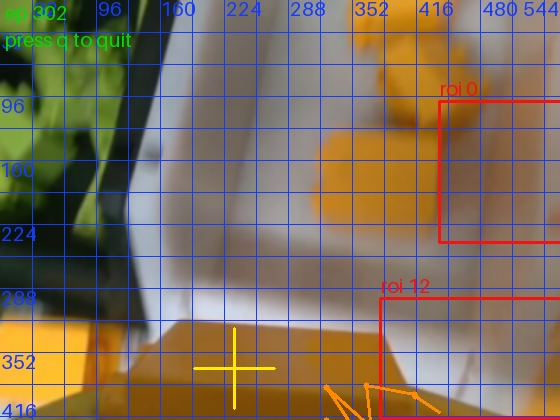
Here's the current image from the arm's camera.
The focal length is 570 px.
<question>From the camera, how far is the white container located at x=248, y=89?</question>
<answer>23.3 centimeters</answer>
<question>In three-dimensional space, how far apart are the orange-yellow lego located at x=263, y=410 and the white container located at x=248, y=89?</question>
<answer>18.2 centimeters</answer>
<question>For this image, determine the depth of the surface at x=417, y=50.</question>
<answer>20.7 centimeters</answer>
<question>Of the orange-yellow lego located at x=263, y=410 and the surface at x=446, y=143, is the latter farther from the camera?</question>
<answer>Yes</answer>
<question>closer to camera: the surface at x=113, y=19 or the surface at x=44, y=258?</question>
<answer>The surface at x=44, y=258</answer>
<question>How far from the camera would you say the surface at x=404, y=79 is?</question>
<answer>20.6 centimeters</answer>
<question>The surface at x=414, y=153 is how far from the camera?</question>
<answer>19.9 centimeters</answer>
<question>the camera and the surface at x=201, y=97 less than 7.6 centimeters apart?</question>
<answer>No</answer>
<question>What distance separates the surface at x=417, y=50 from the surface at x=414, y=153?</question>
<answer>3.9 centimeters</answer>
